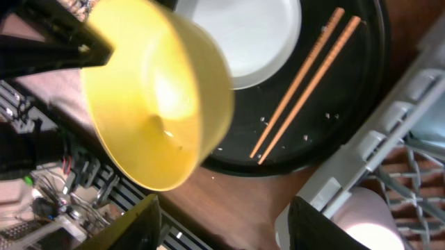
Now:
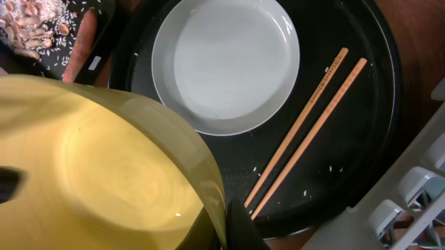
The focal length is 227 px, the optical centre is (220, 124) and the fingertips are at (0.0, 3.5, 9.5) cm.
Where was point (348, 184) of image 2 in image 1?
[342, 128]
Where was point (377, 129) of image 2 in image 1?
[369, 78]
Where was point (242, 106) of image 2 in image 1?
[250, 65]
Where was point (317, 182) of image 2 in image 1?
[316, 128]
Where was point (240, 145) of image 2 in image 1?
[250, 99]
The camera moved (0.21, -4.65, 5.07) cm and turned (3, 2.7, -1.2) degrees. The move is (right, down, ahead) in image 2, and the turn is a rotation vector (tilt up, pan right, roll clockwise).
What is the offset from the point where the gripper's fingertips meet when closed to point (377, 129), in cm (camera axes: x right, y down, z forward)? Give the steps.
Match in image 1: (369, 78)
Lens distortion: small
Corrected for the turn = (369, 78) rotated by (-3, -2.7, 1.2) degrees = (354, 94)
Shift in y = 94 − 129 = -35 px
Pixels from centre = 94 − 124 = -30 px
Depth = (focal length × move down − pixels from centre × move ahead) / shift = (227 × (-4.65) − (-30) × 5.07) / (-35) = (-1055.55 − (-152.1)) / (-35) = -903.45 / (-35) = 25.8 cm
Right of the camera ≈ 18.1 cm
Down from the camera ≈ 0.6 cm
Offset = (right, down, depth) − fingertips = (18.1, 0.6, 25.8) − (0.0, 3.5, 9.5) = (18.1, -2.9, 16.3) cm
Between the fingers? no
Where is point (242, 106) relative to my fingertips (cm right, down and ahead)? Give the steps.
Match in image 1: (250, 65)
Lens distortion: small
Corrected for the turn = (250, 65) rotated by (-3, -2.7, 1.2) degrees = (240, 78)
Shift in y = 78 − 106 = -28 px
Pixels from centre = 78 − 124 = -46 px
Depth = (focal length × move down − pixels from centre × move ahead) / shift = (227 × (-4.65) − (-46) × 5.07) / (-28) = (-1055.55 − (-233.22)) / (-28) = -822.33 / (-28) = 29.4 cm
Right of the camera = (x − centre x) × depth / focal length = (242 − 220) × 29.4 / 227 = 2.8 cm
Down from the camera = (y − centre y) × depth / focal length = (106 − 124) × 29.4 / 227 = -2.3 cm
Offset = (right, down, depth) − fingertips = (2.8, -2.3, 29.4) − (0.0, 3.5, 9.5) = (2.8, -5.8, 19.9) cm
Between the fingers? no
